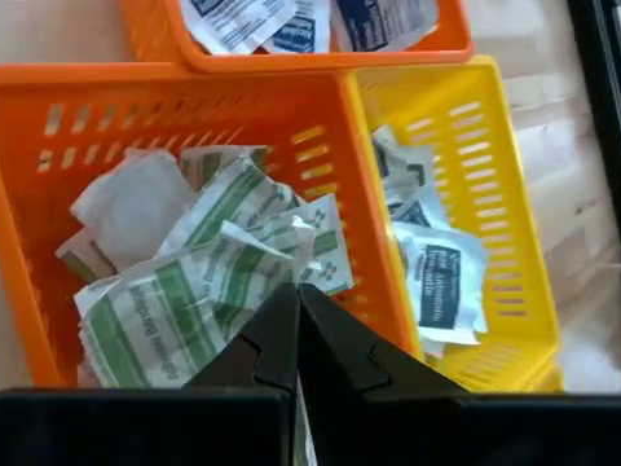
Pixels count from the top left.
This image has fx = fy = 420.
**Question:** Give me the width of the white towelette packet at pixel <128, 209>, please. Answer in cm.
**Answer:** 3.3

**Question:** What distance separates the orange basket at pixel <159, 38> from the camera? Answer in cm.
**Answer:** 12.0

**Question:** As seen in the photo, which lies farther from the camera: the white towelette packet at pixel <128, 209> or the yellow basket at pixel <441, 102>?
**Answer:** yellow basket

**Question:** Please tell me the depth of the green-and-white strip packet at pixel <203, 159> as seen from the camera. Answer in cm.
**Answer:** 14.9

